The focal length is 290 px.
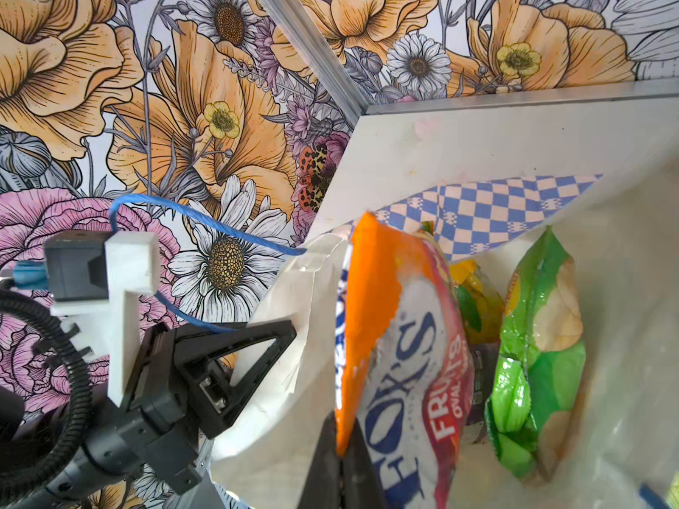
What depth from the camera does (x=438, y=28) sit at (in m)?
0.464

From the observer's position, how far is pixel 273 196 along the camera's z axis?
2.086ft

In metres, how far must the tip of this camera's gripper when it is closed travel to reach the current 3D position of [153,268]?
0.137

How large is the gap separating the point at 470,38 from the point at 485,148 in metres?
0.154

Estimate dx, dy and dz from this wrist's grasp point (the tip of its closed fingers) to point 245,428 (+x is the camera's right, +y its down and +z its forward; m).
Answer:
(-0.072, 0.072, 0.125)

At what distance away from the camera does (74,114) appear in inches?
15.66

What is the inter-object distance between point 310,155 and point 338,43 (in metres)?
0.210

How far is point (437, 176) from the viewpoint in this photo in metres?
0.512

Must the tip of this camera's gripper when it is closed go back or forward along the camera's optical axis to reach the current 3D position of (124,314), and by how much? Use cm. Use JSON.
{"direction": "forward", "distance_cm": 6.7}

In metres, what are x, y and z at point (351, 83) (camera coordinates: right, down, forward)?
(0.027, -0.364, 0.672)

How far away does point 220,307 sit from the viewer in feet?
2.000

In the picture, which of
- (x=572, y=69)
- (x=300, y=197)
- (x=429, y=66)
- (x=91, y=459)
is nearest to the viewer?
(x=91, y=459)

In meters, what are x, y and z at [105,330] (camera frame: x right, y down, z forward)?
(-0.135, 0.041, 0.164)

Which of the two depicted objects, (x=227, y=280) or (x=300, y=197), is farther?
(x=300, y=197)

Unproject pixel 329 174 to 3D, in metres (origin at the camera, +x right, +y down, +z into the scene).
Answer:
(-0.026, -0.187, 0.739)

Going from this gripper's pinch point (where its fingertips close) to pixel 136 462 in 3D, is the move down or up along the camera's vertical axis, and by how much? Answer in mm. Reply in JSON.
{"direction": "down", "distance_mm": 64}

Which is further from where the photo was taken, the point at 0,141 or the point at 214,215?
the point at 214,215

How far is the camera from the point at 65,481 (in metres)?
0.156

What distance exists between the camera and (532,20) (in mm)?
393

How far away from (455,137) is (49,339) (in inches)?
22.19

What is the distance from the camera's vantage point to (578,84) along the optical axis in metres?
0.437

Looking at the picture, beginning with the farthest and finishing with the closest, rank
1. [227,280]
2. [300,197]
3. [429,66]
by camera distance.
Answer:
[300,197] → [227,280] → [429,66]

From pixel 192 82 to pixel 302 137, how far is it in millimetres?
233

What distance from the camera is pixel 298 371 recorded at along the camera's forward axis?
23.2 cm

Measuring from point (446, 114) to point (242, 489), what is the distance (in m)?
0.595

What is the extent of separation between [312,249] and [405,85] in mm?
532

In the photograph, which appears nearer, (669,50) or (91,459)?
(91,459)
